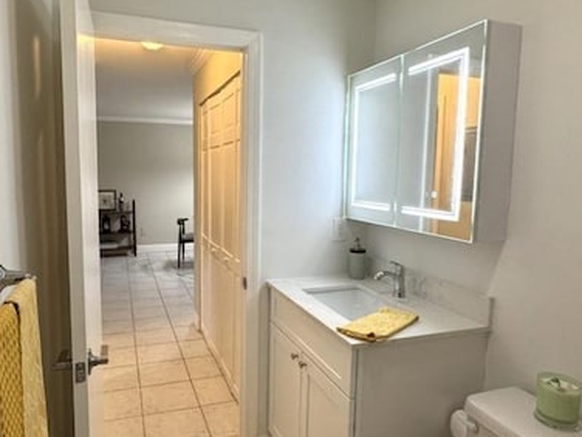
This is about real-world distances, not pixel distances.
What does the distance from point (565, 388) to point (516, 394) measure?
0.22 m

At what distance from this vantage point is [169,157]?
780cm

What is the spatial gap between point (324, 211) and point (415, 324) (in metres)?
0.80

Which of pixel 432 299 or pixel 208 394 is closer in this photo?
pixel 432 299

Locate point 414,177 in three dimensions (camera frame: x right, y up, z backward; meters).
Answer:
(0.49, 0.17, -1.76)

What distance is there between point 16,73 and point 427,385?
1.65 meters

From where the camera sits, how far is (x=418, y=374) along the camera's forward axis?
5.11 ft

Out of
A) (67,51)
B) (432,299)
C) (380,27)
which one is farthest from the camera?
(380,27)

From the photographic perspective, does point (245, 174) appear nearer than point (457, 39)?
No

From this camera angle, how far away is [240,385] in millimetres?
2211

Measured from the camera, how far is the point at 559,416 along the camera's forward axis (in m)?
1.23

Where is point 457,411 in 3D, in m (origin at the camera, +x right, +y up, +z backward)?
(0.58, -0.69, -1.57)

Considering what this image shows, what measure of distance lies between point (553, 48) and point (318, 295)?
52.6 inches

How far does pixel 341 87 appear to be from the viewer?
7.21 ft

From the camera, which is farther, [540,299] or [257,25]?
[257,25]

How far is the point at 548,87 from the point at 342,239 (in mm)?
1153

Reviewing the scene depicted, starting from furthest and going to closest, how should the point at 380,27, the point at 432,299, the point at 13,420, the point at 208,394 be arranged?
the point at 208,394 → the point at 380,27 → the point at 432,299 → the point at 13,420

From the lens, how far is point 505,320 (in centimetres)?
158

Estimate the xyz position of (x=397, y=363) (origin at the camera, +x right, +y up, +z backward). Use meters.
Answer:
(0.36, -0.50, -1.52)

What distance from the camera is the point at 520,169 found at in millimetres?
1515

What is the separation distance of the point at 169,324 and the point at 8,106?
3.27 metres

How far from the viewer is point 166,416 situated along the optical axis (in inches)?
96.9

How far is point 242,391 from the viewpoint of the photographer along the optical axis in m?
2.18
